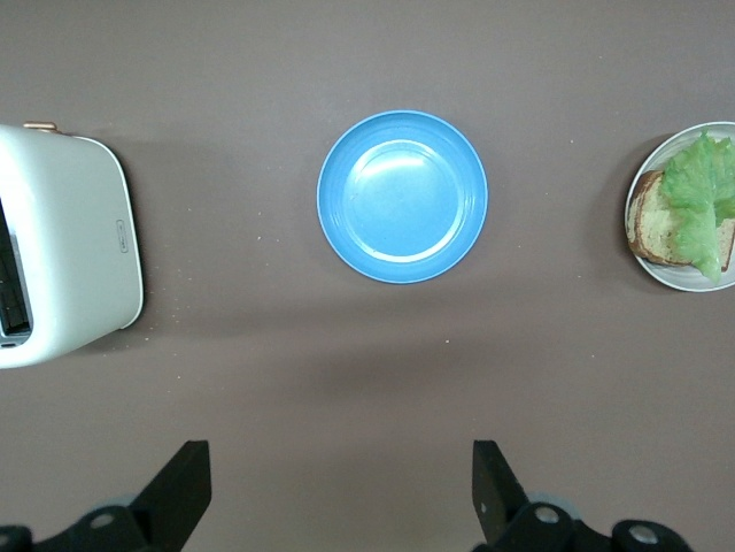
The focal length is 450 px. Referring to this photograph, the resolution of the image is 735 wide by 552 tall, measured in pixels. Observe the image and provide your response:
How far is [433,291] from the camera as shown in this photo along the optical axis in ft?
1.840

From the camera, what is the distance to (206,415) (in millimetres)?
591

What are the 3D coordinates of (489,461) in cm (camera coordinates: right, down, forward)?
(3.5, 5.4, 13.2)

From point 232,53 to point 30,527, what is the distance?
694mm

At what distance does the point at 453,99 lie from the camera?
52.0 centimetres

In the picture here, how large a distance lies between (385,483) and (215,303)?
0.334 m

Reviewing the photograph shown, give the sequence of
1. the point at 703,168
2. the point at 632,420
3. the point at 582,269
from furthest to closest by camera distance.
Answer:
the point at 632,420 > the point at 582,269 > the point at 703,168

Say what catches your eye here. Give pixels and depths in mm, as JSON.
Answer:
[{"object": "blue plate", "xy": [401, 196], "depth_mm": 532}, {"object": "toaster", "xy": [69, 242], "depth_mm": 416}]

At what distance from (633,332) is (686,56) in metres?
0.332

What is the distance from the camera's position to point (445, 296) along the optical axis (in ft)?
1.843

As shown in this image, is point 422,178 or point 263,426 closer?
point 422,178

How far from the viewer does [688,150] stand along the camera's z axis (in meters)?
0.493

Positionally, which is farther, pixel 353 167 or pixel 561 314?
pixel 561 314

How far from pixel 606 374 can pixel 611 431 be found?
0.083m

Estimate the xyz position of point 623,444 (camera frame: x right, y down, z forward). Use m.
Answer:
(0.341, 0.221, 0.598)

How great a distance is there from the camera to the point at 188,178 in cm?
53.6

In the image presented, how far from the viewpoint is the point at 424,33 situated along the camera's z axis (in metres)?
0.507

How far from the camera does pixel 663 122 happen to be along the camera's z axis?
1.720 ft
